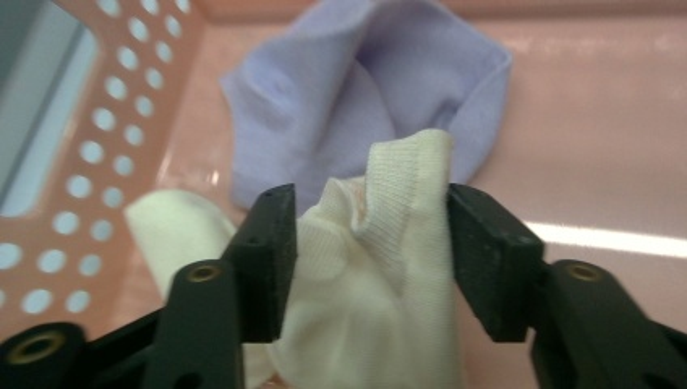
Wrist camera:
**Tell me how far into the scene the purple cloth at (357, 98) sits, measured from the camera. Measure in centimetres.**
12.6 cm

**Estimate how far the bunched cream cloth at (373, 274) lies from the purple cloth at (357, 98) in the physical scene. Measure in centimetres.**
6.4 cm

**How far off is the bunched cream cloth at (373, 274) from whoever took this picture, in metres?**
0.098 m

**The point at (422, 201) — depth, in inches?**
3.7 in

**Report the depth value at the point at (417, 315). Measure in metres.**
0.090 m

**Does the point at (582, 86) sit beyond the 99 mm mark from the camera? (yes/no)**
yes

